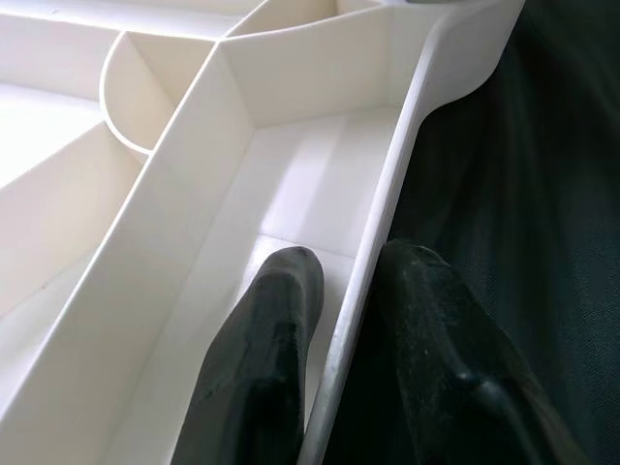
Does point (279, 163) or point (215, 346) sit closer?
point (215, 346)

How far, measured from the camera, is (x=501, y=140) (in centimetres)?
13.2

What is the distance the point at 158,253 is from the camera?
0.374 ft

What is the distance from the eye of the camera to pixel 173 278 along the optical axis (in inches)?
4.82

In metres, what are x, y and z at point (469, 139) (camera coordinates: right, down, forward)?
(0.052, -0.030, 0.134)

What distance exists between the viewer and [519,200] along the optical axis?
12.2 centimetres

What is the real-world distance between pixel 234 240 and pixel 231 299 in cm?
2.2

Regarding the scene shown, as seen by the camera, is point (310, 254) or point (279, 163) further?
point (279, 163)

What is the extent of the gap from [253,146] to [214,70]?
1.25 inches

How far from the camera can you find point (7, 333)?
129 millimetres

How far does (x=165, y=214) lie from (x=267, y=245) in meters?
0.033

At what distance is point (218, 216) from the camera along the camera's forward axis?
0.454 feet

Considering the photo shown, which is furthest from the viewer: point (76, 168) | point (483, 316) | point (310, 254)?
point (76, 168)

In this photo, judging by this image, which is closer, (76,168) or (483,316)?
(483,316)

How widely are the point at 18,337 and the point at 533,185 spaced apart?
171mm

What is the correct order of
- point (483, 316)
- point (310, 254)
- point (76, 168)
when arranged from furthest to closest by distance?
point (76, 168)
point (310, 254)
point (483, 316)

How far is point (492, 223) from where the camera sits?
120mm

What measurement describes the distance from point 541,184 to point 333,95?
75 millimetres

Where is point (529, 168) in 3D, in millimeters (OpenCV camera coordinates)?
(68, -20, 127)

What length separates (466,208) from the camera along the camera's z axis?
0.122 m

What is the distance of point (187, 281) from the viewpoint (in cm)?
12.8

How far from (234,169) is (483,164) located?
0.281 feet

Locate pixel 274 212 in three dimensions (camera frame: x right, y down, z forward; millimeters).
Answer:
(-14, -6, 135)
